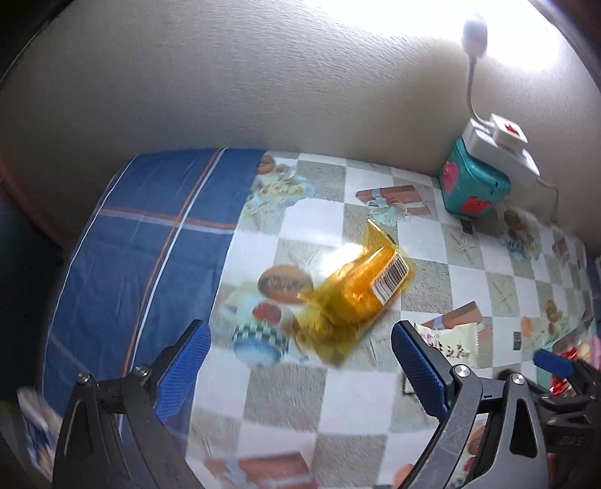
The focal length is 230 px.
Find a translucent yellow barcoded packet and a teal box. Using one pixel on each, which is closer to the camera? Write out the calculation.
Translucent yellow barcoded packet: pixel (345, 304), depth ≈ 17.3 cm
Teal box: pixel (472, 186), depth ≈ 21.0 cm
Depths: 17.3 < 21.0
Answer: translucent yellow barcoded packet
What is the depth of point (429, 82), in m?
0.18
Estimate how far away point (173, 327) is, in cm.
19.5
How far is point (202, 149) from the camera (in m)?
0.32
